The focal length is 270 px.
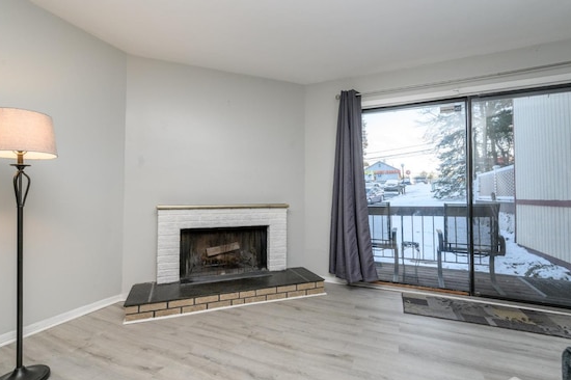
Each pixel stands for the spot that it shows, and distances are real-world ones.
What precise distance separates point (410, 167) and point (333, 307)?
1832 mm

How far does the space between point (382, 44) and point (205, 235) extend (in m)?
2.75

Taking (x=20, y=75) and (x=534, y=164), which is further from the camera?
(x=534, y=164)

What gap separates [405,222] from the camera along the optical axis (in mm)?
3251

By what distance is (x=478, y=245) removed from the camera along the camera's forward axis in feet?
9.47

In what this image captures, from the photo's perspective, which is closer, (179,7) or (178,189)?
(179,7)

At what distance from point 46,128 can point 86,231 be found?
1.24 meters

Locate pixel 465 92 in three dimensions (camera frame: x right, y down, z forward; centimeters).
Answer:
(192, -104, 286)

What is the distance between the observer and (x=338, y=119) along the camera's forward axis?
3327 millimetres

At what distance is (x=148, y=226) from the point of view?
9.45 feet

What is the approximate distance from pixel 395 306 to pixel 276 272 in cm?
134

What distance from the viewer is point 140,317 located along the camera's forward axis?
2.33 meters

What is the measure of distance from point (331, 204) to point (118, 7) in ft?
9.24

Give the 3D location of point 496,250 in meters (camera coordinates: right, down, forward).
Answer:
(2.21, 0.63, 2.83)

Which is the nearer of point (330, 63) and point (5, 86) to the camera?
point (5, 86)

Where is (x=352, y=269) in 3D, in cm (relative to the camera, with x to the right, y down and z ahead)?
(79, 93, 317)

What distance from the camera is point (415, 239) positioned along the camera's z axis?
321 cm

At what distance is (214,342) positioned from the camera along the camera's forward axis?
2.01m

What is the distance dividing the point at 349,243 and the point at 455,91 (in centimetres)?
202

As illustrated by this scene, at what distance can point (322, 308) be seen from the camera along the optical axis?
263 cm

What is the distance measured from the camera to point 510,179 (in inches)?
109
